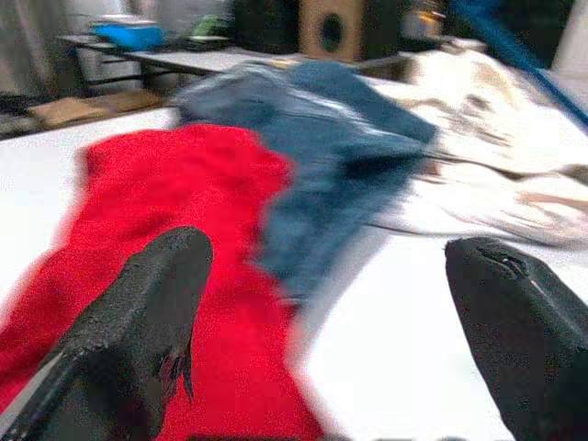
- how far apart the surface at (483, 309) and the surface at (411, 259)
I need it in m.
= 0.217
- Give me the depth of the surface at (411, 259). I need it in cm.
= 29.3
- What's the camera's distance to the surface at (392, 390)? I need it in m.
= 0.197
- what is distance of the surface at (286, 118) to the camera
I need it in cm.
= 40.5
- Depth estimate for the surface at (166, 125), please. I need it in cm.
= 57.0
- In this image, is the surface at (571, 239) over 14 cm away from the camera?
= Yes.
